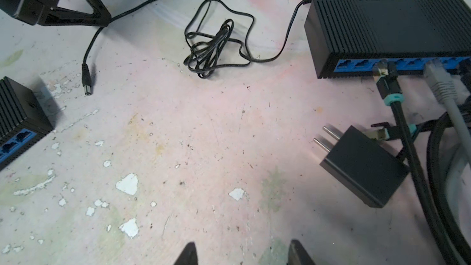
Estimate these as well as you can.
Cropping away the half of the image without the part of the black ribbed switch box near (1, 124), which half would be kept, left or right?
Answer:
left
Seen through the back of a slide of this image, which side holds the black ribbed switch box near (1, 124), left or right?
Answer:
right
